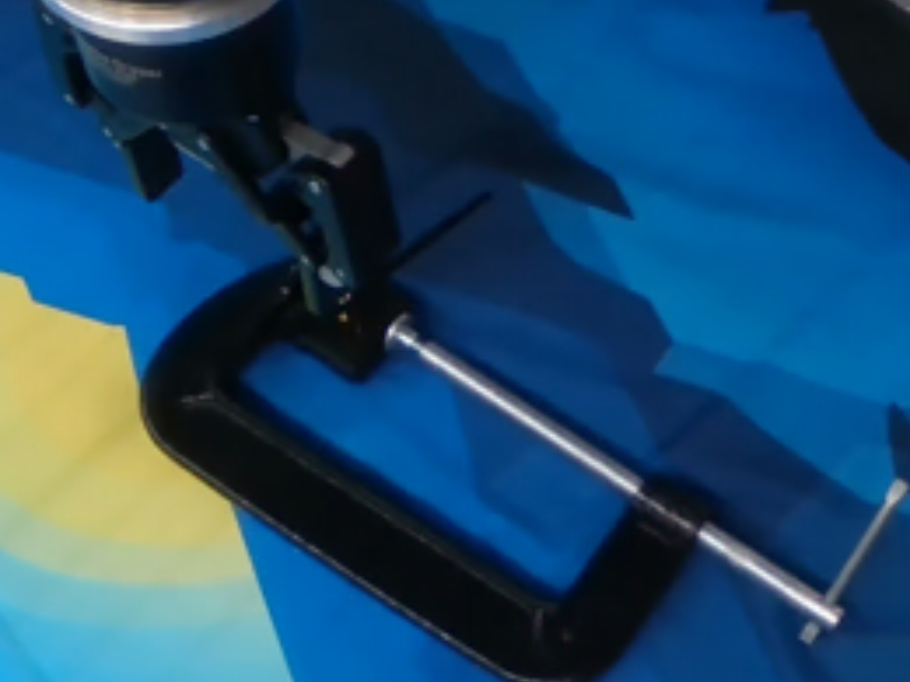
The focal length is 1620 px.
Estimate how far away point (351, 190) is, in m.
0.542
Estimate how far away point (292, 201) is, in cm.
57.2
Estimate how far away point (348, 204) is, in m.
0.544
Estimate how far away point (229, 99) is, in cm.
51.9
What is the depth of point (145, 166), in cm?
63.4
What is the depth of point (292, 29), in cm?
52.6
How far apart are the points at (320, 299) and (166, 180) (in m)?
0.093
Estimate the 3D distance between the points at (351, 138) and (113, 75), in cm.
7.8
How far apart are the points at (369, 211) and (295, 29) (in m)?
0.066
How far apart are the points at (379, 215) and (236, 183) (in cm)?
5.1
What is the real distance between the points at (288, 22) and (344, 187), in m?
0.056
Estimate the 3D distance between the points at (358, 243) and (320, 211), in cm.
3.1
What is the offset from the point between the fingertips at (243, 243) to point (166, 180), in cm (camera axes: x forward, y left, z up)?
1.0, 3.3, 2.6
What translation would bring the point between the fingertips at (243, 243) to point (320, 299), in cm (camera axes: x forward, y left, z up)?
-3.0, -3.5, -2.4
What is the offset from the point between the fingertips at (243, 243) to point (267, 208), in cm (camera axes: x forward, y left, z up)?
-7.5, -2.3, 0.6
